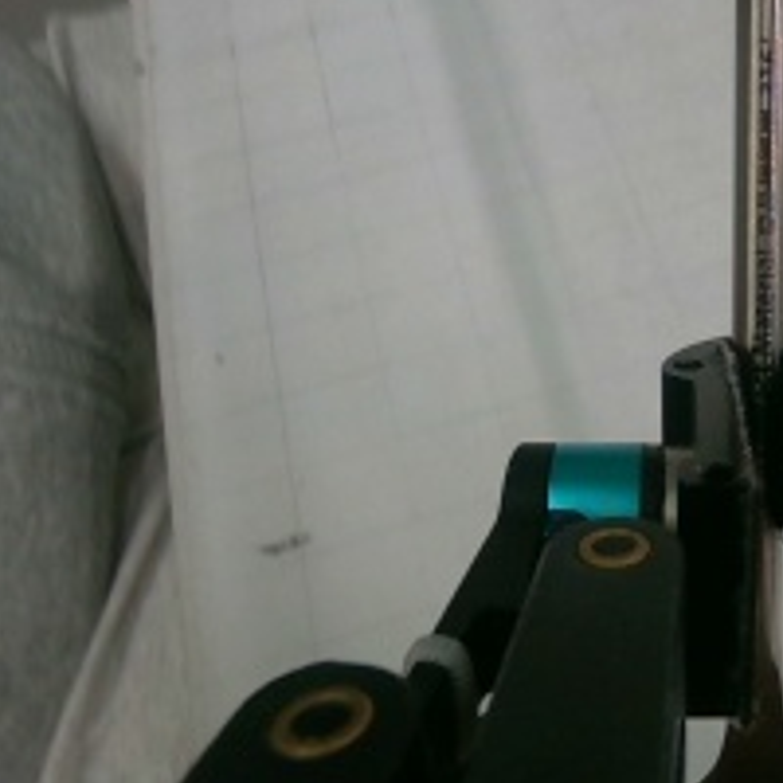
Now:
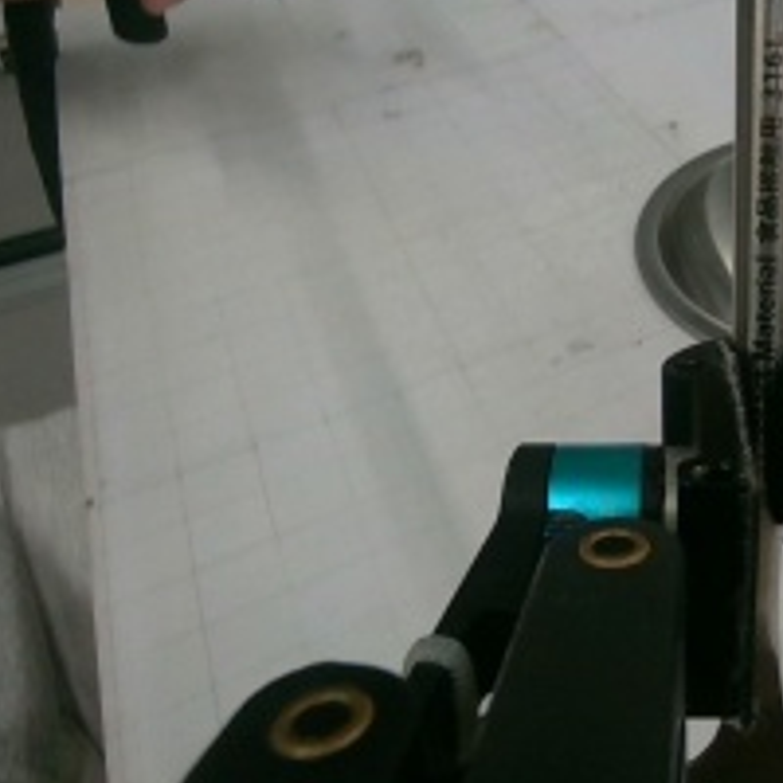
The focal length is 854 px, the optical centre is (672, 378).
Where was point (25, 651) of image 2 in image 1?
[91, 232]
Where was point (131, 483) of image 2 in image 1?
[183, 57]
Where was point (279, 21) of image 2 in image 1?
out of view
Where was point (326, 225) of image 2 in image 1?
out of view
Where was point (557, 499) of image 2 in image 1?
on the gripper
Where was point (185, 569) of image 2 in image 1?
[238, 151]
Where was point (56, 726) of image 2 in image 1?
[123, 307]
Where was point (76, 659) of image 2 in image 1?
[141, 251]
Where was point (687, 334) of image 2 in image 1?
out of view
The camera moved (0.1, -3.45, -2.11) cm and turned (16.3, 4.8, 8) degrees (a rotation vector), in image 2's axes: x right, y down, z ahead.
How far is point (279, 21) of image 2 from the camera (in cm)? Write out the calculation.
Match in image 1: out of view, so can't triangulate
Estimated depth ~ 48.0 cm
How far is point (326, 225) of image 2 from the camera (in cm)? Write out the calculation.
Match in image 1: out of view, so can't triangulate
Estimated depth ~ 35.4 cm
